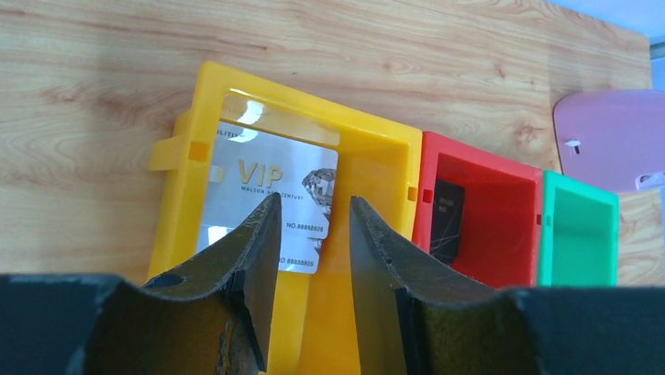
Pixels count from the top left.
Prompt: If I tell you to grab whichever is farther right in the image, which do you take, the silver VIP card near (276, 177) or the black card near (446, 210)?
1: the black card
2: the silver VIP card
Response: 1: the black card

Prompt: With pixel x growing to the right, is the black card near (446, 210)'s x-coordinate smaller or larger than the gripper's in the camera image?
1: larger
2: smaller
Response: 1: larger

